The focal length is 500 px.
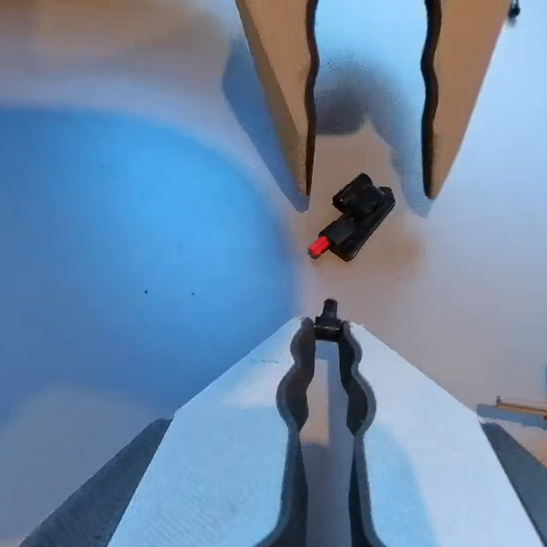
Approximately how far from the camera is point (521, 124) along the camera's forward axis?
0.736 ft

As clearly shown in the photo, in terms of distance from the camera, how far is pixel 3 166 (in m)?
0.234

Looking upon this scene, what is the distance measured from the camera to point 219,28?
0.274 metres

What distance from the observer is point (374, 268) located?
0.190 m

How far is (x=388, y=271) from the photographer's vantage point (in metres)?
0.189

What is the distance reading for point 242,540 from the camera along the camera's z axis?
0.217ft

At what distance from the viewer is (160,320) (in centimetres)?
18.6

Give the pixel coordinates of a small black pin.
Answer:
(328,321)

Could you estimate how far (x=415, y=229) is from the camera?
7.81 inches
